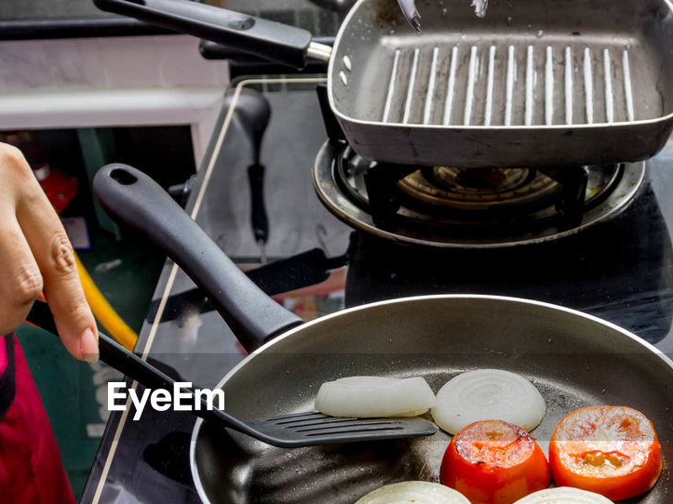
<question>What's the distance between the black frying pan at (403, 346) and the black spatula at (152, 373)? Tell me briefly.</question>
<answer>Straight line: 0.166 m.</answer>
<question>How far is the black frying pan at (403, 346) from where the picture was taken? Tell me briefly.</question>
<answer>The camera is 0.803 m from the black frying pan at (403, 346).</answer>
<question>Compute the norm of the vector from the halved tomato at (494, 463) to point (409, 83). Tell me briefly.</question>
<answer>I get 0.408 m.</answer>
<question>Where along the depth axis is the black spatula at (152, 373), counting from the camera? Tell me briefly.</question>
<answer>Maybe 0.707 m.</answer>
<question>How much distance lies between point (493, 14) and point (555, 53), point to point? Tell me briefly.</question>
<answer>roughly 0.055 m</answer>
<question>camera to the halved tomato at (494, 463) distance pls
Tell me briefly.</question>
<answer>0.695 m, roughly.</answer>
